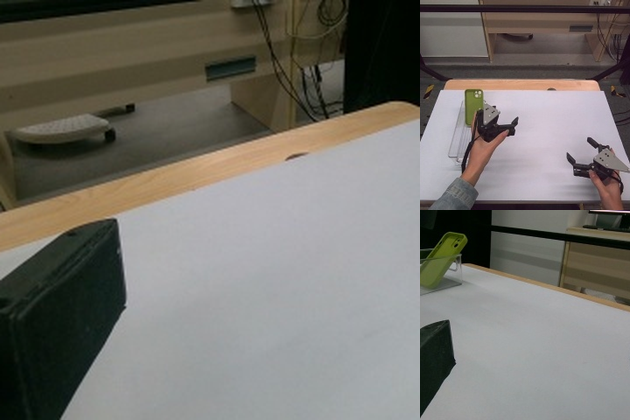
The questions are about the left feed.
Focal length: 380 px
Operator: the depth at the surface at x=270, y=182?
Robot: The depth is 39 cm.
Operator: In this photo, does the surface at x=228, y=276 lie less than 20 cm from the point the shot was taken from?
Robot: No.
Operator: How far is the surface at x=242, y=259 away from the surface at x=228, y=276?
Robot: It comes to 2 cm.
